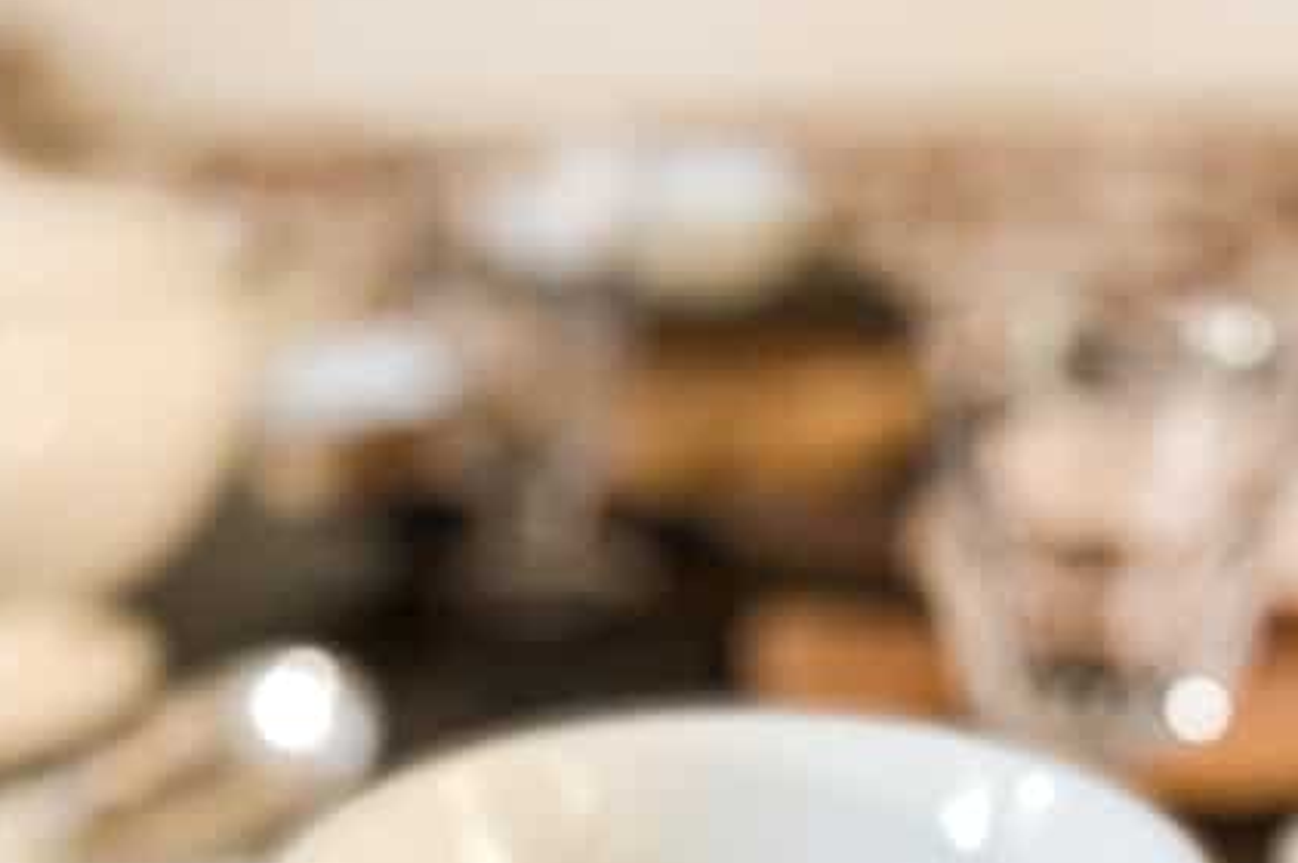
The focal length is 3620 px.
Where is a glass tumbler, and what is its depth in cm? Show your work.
Pixel: (1108, 507)
Edges: (1071, 747), (1139, 303)
Size in pixels = sqrt((1139 - 1071)^2 + (747 - 303)^2) = 449 px
Actual size ≈ 10.6 cm
Distance from the camera = focal length * actual size / size in pixels = 3620 * 10.6 / 449 = 85.5 cm
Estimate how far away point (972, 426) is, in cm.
85.5
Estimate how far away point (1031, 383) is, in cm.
86.8
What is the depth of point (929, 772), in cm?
61.3
